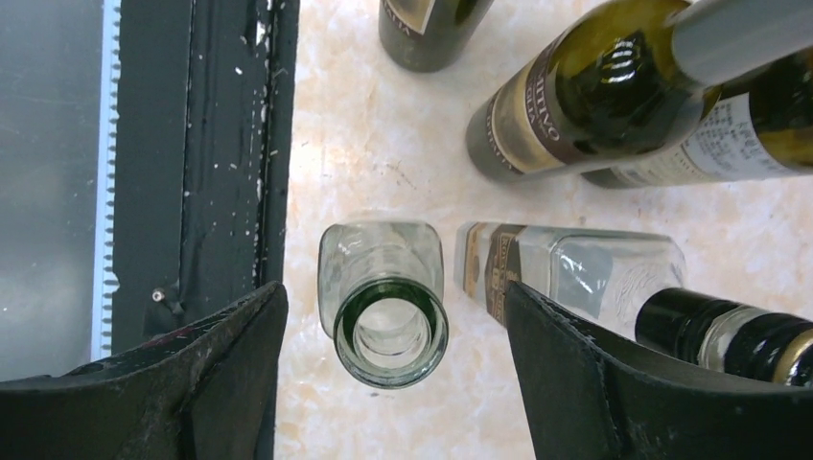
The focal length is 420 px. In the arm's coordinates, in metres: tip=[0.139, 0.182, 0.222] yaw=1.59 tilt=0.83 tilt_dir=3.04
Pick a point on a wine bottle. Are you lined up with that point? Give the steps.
Wine bottle: at (608, 100)
Where the gripper would land, going straight down: (395, 289)
Error right in the picture ~ 0.088 m
Error up in the picture ~ 0.074 m
Picture right, in the arm's axes = (cos(yaw), sin(yaw)) = (cos(1.59), sin(1.59)) = (-0.019, 1.000)
Picture up, in the arm's axes = (-sin(yaw), cos(yaw)) = (-1.000, -0.019)
Move = error right * picture right + error up * picture up = 0.088 * (-0.019, 1.000) + 0.074 * (-1.000, -0.019) = (-0.076, 0.087) m
Goal = tip + move = (0.139, 0.182) + (-0.076, 0.087) = (0.063, 0.269) m
Length of the move = sqrt((-0.076)**2 + 0.087**2) = 0.116 m
Lined up (within 0.02 m)? 0.116 >= 0.02, so no
